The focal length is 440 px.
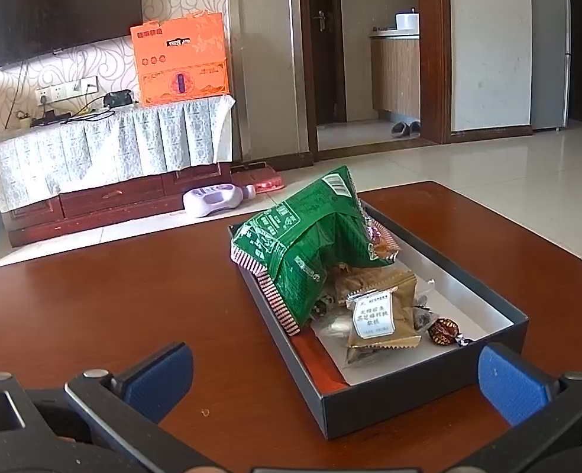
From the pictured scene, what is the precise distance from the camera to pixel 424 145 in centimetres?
284.1

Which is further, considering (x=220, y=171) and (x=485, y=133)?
(x=485, y=133)

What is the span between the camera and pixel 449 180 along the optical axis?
213.5cm

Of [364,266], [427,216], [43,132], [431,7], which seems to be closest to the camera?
[364,266]

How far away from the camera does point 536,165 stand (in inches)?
91.19

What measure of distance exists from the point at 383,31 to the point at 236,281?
3.49 m

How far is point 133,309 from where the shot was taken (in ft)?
1.46

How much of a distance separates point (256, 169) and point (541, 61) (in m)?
2.38

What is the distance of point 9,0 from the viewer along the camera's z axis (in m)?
1.64

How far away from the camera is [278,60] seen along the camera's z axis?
89.95 inches

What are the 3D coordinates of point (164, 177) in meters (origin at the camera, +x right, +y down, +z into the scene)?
(-0.587, -0.268, 1.971)

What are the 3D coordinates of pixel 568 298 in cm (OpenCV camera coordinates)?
(28.5, 6.4, 38.8)

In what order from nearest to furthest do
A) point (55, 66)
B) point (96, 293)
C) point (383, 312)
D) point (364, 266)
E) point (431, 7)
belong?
point (383, 312) < point (364, 266) < point (96, 293) < point (55, 66) < point (431, 7)

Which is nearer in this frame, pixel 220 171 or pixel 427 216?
pixel 427 216

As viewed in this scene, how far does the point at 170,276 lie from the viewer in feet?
1.66

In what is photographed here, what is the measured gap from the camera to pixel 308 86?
240.1cm

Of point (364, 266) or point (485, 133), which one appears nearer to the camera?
point (364, 266)

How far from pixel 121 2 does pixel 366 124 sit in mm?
2312

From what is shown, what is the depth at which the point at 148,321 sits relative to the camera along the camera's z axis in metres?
0.42

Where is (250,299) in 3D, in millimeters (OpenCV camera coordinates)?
(-42, 64, 447)

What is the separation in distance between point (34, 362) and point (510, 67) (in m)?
3.31

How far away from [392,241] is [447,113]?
2623 mm

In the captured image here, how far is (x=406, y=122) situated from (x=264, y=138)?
4.776ft
